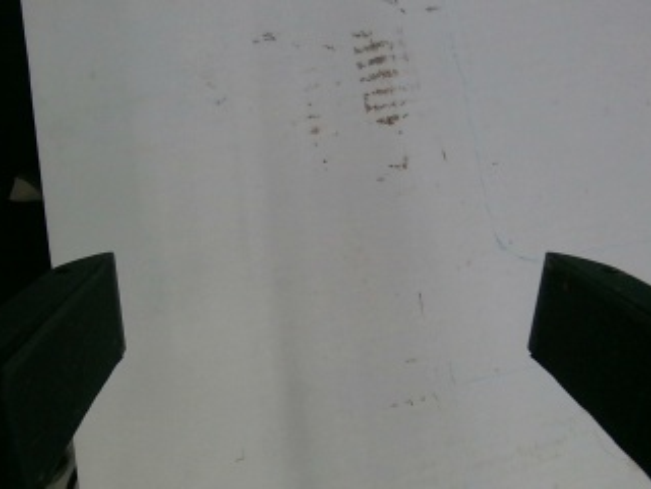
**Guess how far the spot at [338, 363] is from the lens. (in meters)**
about 0.299 metres

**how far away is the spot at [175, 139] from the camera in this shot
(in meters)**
about 0.291 metres

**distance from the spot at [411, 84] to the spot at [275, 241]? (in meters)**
about 0.152 metres

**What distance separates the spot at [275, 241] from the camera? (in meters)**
about 0.299 metres

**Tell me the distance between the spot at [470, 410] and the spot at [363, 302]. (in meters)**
about 0.106 metres

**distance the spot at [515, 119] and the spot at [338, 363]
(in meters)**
about 0.222 metres

